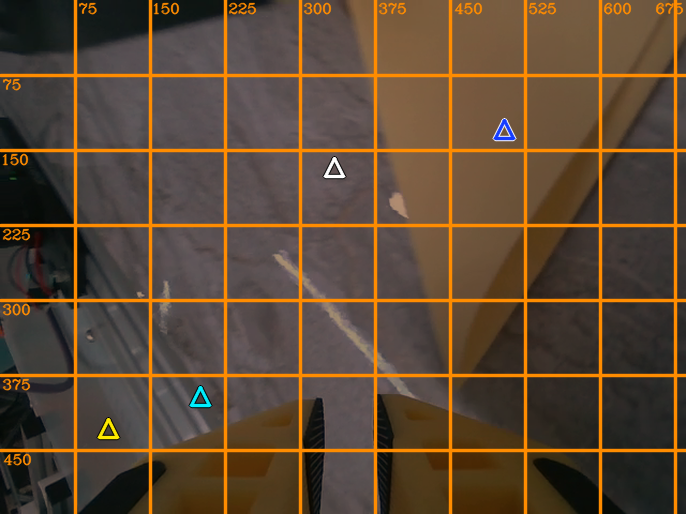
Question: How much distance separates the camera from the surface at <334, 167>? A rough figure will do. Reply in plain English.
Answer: Maybe 4 inches.

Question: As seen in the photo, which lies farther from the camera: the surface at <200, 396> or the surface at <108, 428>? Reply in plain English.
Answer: The surface at <108, 428>.

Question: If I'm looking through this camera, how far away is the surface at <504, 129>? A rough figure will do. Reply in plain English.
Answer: 3 inches or so.

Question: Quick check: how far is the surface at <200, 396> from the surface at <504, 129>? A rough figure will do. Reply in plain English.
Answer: I get 7 inches.

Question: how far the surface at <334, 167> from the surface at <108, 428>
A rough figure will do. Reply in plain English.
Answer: Best guess: 14 inches.

